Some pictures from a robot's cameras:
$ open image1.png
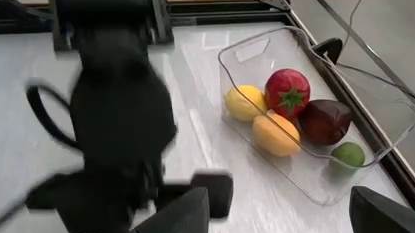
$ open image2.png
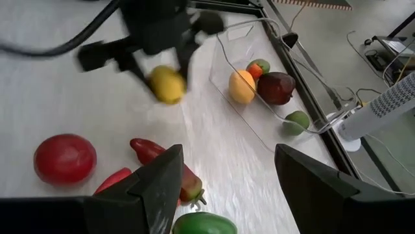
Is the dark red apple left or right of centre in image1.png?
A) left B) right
B)

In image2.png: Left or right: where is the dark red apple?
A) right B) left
A)

